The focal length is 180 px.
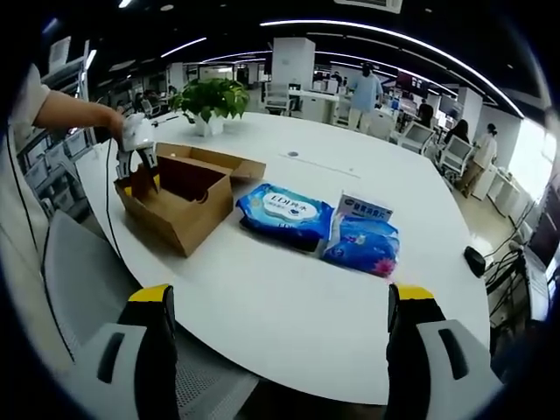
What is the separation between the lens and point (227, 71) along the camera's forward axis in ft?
15.810

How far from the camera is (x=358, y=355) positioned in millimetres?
179

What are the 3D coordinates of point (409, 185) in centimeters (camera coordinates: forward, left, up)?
(54.2, -46.2, 7.5)

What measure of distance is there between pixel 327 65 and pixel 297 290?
6429 mm

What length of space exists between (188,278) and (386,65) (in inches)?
255.85

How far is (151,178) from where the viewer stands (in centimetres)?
37.0

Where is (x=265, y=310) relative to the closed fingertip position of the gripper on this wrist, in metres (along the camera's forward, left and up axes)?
(0.111, 0.034, -0.095)

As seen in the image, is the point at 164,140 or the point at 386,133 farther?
the point at 386,133

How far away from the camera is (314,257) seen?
1.036 ft

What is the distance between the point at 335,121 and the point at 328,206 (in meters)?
3.025

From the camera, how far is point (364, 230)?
285 mm

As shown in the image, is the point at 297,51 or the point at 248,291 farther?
the point at 297,51

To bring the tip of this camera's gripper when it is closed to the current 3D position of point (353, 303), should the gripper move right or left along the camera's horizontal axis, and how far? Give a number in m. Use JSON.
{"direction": "right", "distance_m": 0.104}

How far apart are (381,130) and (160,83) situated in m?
6.554

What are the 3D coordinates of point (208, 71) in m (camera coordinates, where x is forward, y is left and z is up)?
(4.739, 2.497, 4.690)

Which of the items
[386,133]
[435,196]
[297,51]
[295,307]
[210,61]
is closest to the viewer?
[295,307]

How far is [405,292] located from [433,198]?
63.8 cm

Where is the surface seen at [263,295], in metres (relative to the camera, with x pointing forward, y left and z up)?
(0.258, 0.026, -0.135)

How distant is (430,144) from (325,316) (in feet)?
9.682

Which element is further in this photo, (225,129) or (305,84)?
(305,84)

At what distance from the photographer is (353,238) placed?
286mm

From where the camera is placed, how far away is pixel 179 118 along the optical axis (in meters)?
1.196

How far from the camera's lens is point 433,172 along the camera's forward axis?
2.224ft

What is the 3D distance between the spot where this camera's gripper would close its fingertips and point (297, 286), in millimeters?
162

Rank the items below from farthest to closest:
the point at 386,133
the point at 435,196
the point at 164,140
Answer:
the point at 386,133
the point at 164,140
the point at 435,196

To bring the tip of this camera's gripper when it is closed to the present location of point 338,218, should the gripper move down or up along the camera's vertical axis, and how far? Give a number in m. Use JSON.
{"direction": "up", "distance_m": 0.034}

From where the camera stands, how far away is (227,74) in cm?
488.5
